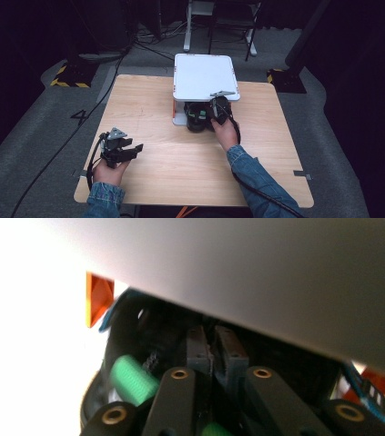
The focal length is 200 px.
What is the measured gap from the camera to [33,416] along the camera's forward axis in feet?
0.556

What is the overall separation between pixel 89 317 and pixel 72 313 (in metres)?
0.047

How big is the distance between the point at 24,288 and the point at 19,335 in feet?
0.243

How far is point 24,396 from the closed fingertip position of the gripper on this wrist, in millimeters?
184

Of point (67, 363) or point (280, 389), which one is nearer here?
point (280, 389)

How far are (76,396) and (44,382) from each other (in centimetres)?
3.7

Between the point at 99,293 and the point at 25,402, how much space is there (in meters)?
0.117

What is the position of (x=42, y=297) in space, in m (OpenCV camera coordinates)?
(-0.184, -0.036, 0.240)

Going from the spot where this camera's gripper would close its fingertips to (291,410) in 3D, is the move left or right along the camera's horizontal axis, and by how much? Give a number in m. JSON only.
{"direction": "right", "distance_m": 0.017}

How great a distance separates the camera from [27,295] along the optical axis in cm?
24.3

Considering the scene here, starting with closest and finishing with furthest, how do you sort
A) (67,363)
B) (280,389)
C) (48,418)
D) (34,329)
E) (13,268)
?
(280,389), (48,418), (67,363), (34,329), (13,268)

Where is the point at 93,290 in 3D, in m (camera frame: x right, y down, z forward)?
(-0.093, -0.035, 0.186)

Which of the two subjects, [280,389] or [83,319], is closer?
[280,389]

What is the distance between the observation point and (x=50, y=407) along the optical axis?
0.566 ft

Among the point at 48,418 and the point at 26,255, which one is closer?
the point at 48,418

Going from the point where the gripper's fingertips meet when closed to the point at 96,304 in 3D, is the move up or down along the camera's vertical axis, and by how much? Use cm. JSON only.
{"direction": "up", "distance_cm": 2.9}

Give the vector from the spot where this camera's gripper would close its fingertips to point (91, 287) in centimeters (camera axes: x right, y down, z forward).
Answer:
(-10.2, -4.3, 6.9)

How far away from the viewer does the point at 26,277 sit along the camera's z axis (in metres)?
0.260

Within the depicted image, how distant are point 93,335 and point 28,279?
14.9cm

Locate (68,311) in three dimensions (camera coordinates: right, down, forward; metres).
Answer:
(-0.143, -0.018, 0.227)

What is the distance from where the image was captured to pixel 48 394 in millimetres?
178

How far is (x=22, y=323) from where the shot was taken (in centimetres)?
22.1

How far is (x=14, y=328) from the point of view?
218mm

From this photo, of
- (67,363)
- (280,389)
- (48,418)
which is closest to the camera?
(280,389)

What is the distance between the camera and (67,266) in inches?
10.53

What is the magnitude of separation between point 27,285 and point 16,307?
37mm

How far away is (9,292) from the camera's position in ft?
0.809
